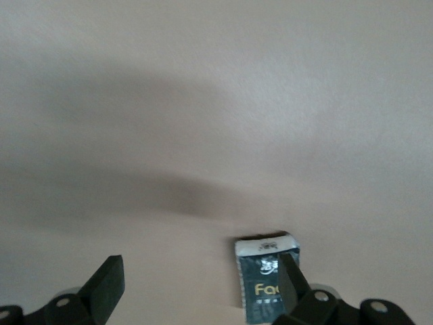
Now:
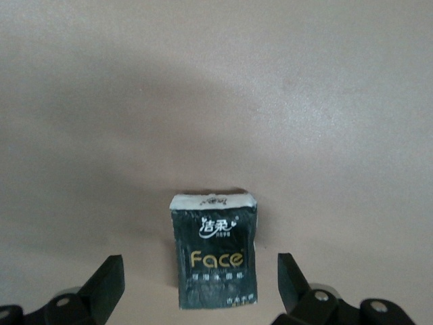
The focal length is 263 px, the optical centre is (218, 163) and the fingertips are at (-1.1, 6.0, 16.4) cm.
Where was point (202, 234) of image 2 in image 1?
[263, 272]
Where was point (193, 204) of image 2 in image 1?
[253, 250]
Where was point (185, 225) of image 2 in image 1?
[249, 266]
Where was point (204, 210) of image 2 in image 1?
[263, 254]
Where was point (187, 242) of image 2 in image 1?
[253, 278]
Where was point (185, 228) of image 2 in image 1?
[250, 268]
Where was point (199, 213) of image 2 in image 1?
[259, 257]
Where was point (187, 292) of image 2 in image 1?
[253, 313]
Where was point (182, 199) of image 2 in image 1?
[244, 246]
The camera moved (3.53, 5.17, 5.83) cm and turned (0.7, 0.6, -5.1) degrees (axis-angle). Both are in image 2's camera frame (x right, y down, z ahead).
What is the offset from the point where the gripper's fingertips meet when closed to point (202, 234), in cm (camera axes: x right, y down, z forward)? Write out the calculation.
Same point in image 1: (263, 272)
Lens distortion: small
With the camera's turn undone = (263, 272) rotated by (-0.7, -0.6, 5.1) degrees = (250, 279)
Shift in x = 250 - 202 = 48 px
Pixels from centre = 250 - 218 = 32 px
Depth = (focal length * move right - pixels from centre * move ahead) / shift = (263 * 3.53 - 32 * 5.83) / 48 = (928.39 - 186.56) / 48 = 741.83 / 48 = 15.5 cm
Right of the camera = (x - centre x) * depth / focal length = (202 - 218) * 15.5 / 263 = -0.9 cm
Down from the camera = (y - centre y) * depth / focal length = (234 - 163) * 15.5 / 263 = 4.2 cm
From the fingertips = (right, down, depth) - fingertips = (-0.9, 4.2, 15.5) - (-1.1, 6.0, 16.4) = (0.2, -1.8, -0.9) cm
Would the fingertips close on that exact spot? no
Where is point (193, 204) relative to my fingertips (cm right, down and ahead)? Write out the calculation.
Same point in image 1: (253, 250)
Lens distortion: small
With the camera's turn undone = (253, 250) rotated by (-0.7, -0.6, 5.1) degrees = (242, 256)
Shift in y = 256 - 204 = 52 px
Pixels from centre = 256 - 163 = 93 px
Depth = (focal length * move down - pixels from centre * move ahead) / shift = (263 * 5.17 - 93 * 5.83) / 52 = (1359.71 - 542.19) / 52 = 817.52 / 52 = 15.7 cm
Right of the camera = (x - centre x) * depth / focal length = (193 - 218) * 15.7 / 263 = -1.5 cm
Down from the camera = (y - centre y) * depth / focal length = (204 - 163) * 15.7 / 263 = 2.4 cm
From the fingertips = (right, down, depth) - fingertips = (-1.5, 2.4, 15.7) - (-1.1, 6.0, 16.4) = (-0.4, -3.6, -0.7) cm
Would the fingertips close on that exact spot? no
